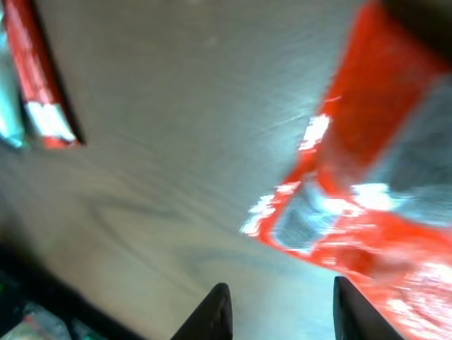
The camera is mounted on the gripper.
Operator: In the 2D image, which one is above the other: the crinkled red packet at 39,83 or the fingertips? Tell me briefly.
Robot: The crinkled red packet at 39,83 appears above the fingertips in the 2D image.
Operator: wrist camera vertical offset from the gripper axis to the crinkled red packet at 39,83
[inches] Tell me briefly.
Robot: 1.7 inches up.
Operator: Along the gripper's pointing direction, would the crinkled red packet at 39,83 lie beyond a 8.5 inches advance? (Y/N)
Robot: N
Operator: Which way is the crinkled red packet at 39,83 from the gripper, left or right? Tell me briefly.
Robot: Left for the crinkled red packet at 39,83.
